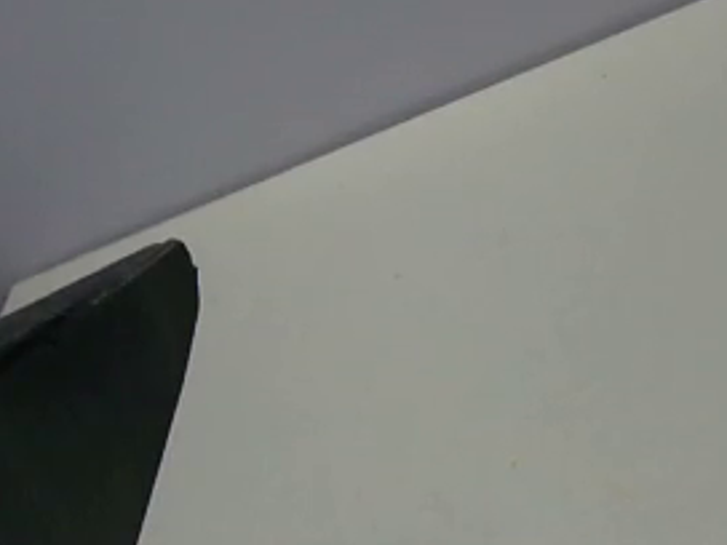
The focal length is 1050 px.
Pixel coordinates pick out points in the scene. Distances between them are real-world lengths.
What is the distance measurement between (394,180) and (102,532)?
63.5 cm

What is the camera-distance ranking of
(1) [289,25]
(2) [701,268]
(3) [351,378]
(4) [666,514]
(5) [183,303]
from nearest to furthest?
1. (5) [183,303]
2. (4) [666,514]
3. (2) [701,268]
4. (3) [351,378]
5. (1) [289,25]

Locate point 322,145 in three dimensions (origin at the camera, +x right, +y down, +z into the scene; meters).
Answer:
(-0.031, -0.101, 0.839)

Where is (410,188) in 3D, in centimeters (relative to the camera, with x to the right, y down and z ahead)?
(3.4, -6.0, 74.1)

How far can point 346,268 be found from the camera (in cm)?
74.0

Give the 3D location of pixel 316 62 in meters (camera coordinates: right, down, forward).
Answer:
(-0.033, -0.152, 0.764)

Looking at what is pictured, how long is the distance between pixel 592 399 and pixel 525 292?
0.301 feet

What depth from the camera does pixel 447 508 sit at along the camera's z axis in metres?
0.577

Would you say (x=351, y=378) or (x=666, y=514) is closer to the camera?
(x=666, y=514)

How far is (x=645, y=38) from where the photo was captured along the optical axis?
26.01 inches

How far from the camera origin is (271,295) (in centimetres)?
78.2

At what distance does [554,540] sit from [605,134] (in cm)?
25.3

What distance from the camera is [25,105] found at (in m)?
0.850

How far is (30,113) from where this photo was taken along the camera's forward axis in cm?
85.9

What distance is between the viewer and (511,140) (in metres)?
0.696

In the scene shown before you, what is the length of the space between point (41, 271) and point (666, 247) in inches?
26.28

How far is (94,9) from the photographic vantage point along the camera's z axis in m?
0.754

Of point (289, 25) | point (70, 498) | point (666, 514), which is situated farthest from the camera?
point (289, 25)

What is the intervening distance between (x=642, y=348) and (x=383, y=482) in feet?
0.560

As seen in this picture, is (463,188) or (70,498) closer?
(70,498)

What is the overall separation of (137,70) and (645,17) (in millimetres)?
375

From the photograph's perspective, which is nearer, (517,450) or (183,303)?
(183,303)

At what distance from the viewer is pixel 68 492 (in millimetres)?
122
